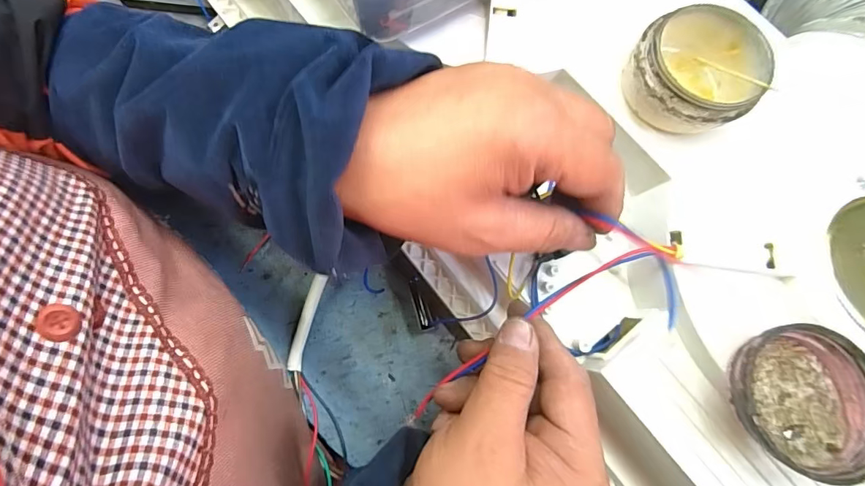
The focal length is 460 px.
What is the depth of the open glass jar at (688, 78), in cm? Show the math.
Edges: (622, 69), (775, 69)
True span ≈ 8.0 cm
Apparent span = 775 - 622 = 153 px
Depth = focal length · true span / apparent span = 460 · 8.0 / 153 = 24.1 cm
